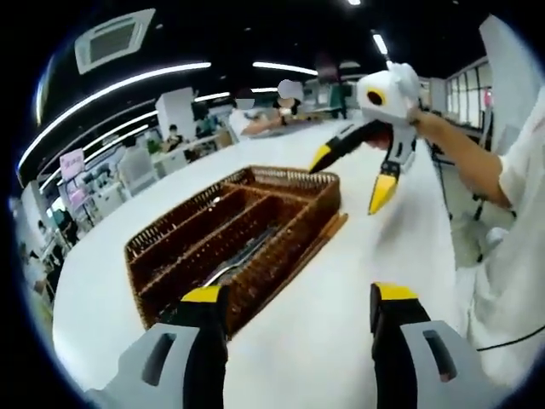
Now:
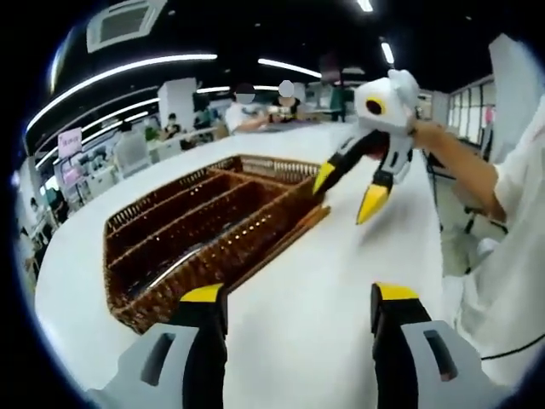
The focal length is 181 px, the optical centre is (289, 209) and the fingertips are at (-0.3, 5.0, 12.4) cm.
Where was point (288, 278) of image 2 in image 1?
[316, 287]
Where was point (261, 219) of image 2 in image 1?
[286, 236]
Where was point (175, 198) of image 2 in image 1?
[194, 218]
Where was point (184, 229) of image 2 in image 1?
[209, 248]
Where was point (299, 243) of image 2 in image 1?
[322, 252]
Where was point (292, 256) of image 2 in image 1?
[317, 266]
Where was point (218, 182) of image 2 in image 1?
[234, 197]
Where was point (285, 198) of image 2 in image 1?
[306, 213]
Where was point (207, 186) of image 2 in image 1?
[223, 201]
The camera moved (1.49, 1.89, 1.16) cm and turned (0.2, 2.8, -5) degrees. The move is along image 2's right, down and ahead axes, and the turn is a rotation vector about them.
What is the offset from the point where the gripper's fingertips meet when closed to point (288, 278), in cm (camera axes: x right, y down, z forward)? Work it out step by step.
Match in image 1: (316, 287)
Lens distortion: too large to triangulate
Depth by eye ≈ 17.7 cm
Right of the camera ≈ -0.1 cm
Down from the camera ≈ 7.0 cm
From the fingertips = (right, down, depth) - fingertips = (-0.1, 7.0, 17.7) - (-0.3, 5.0, 12.4) = (0.2, 2.0, 5.3) cm
Between the fingers? no
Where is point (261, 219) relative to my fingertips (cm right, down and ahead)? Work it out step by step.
Match in image 1: (286, 236)
Lens distortion: small
Without the rotation = (286, 236) rotated by (-0.2, -2.8, 5) degrees = (275, 236)
Shift in y = 236 - 219 = 17 px
Pixels from centre = 236 - 209 = 27 px
Depth = (focal length * move down - pixels from centre * move ahead) / shift = (181 * 1.89 - 27 * 1.16) / 17 = (342.09 - 31.32) / 17 = 310.77 / 17 = 18.3 cm
Right of the camera = (x - centre x) * depth / focal length = (261 - 289) * 18.3 / 181 = -2.8 cm
Down from the camera = (y - centre y) * depth / focal length = (219 - 209) * 18.3 / 181 = 1.0 cm
From the fingertips = (right, down, depth) - fingertips = (-2.8, 1.0, 18.3) - (-0.3, 5.0, 12.4) = (-2.5, -4.0, 5.9) cm
Between the fingers? no
